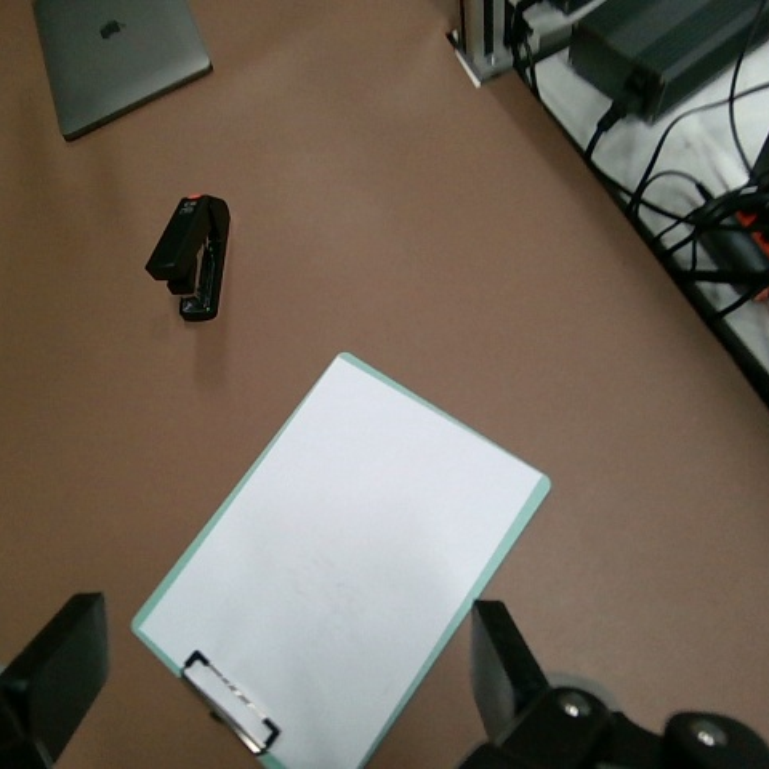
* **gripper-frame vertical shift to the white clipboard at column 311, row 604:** Down: 156 millimeters.
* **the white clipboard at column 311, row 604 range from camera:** 503 millimeters.
